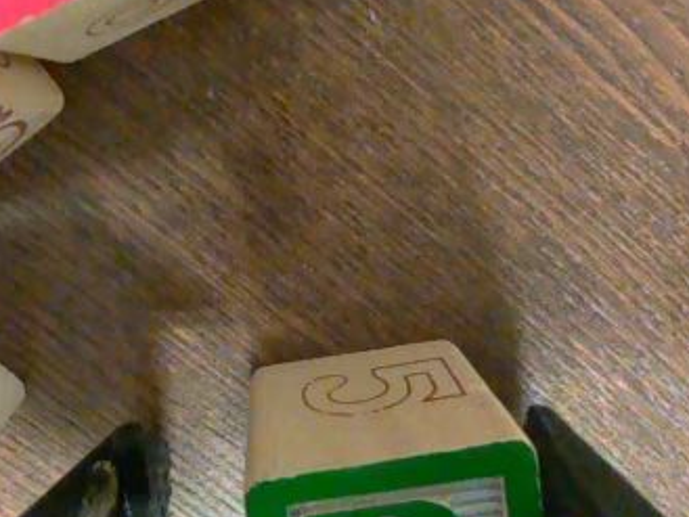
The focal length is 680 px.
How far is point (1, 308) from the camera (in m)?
0.095
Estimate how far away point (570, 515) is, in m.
0.069
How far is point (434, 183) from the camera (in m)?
0.096
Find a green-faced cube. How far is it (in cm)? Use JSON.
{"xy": [392, 467], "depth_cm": 6.8}
